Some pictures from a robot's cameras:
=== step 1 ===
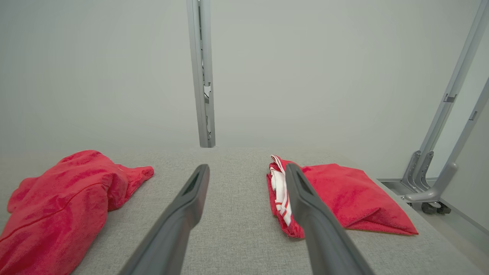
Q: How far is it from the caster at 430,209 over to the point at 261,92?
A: 0.962 metres
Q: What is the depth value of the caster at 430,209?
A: 0.859 metres
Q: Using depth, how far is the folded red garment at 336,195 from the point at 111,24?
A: 0.839 metres
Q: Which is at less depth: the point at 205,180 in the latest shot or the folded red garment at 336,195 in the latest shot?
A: The point at 205,180 in the latest shot
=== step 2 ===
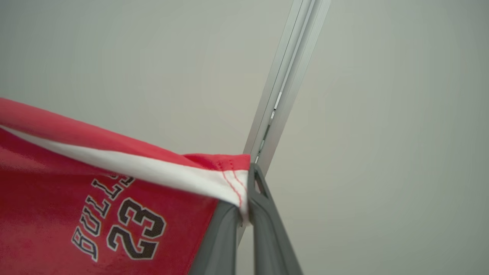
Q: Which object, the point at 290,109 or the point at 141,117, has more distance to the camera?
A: The point at 141,117
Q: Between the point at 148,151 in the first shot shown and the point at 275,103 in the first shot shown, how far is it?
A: 0.514 metres
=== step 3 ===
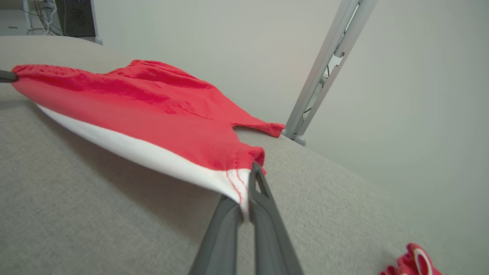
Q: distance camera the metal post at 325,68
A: 0.525 metres
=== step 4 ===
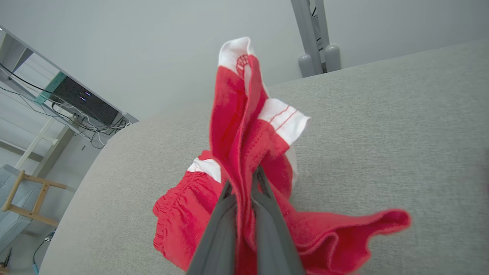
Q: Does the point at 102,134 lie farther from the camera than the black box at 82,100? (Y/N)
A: Y
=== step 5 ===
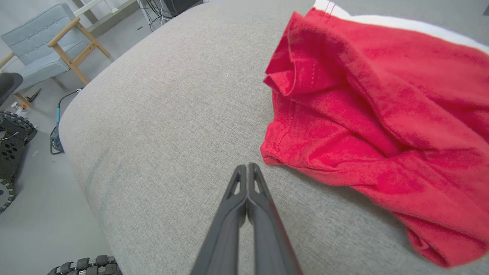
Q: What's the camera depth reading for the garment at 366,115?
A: 0.106 metres
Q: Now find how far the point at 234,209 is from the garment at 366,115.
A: 0.091 metres
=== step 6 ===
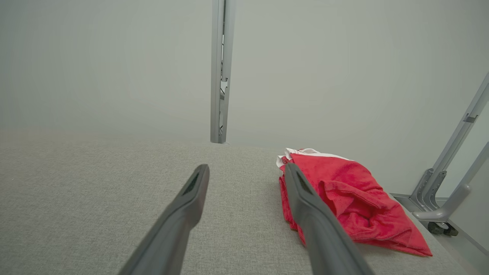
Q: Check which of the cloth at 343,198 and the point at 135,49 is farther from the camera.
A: The point at 135,49
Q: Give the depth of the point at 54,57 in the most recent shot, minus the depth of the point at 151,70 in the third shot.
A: 0.340 metres
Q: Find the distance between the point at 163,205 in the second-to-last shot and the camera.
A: 0.184 metres
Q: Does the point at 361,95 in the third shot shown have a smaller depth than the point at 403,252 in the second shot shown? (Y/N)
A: N
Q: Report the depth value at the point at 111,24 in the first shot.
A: 0.615 metres
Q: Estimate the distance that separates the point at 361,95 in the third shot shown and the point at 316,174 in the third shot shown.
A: 0.365 metres
